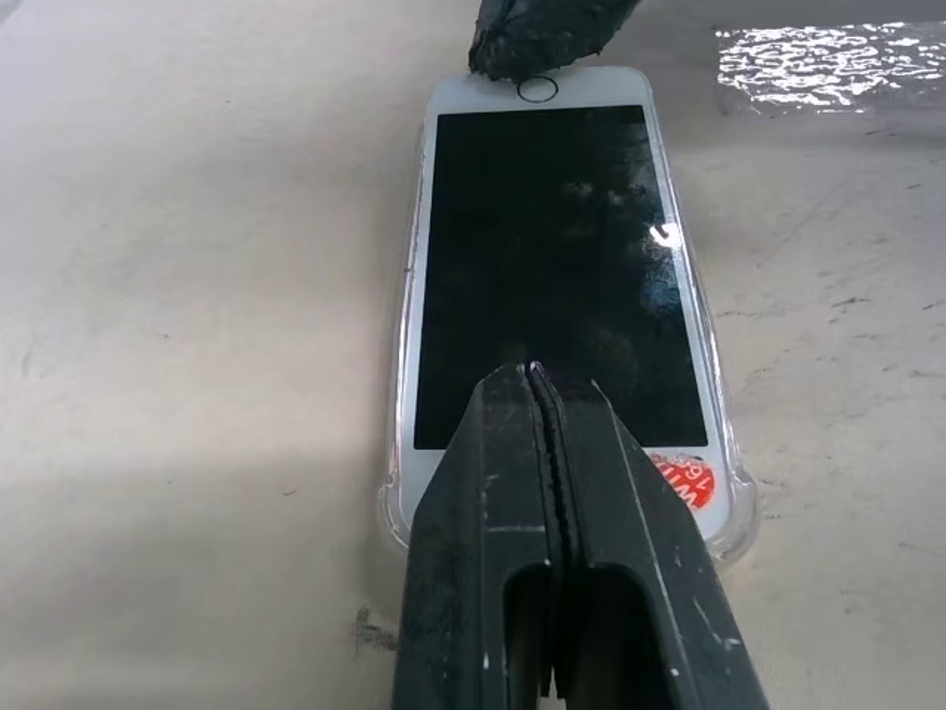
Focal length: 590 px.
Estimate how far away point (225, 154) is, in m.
0.165
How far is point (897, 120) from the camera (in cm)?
14.9
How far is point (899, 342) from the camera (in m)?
0.113
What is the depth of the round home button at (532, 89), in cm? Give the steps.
Real size ≈ 1.0 cm
Edge pixels: (518, 89), (557, 89)
Apparent size = 557 − 518 = 39 px
Distance from the camera = focal length × real size / apparent size = 590 × 1.0 / 39 = 15.1 cm
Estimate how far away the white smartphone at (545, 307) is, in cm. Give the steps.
Real size ≈ 6.2 cm
Edge pixels: (403, 300), (707, 315)
Apparent size = √((707 − 403)² + (315 − 300)²) = 304 px
Distance from the camera = focal length × real size / apparent size = 590 × 6.2 / 304 = 12.0 cm
